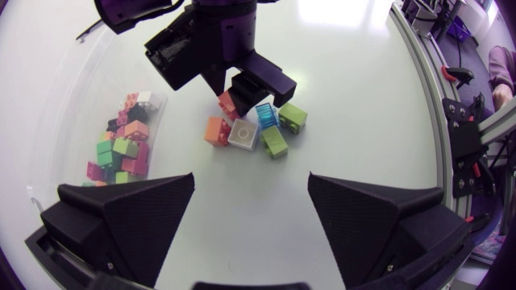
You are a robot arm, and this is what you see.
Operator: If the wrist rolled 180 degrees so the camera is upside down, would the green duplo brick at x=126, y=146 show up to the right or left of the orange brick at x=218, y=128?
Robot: right
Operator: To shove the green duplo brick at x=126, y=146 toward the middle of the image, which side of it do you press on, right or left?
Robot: left
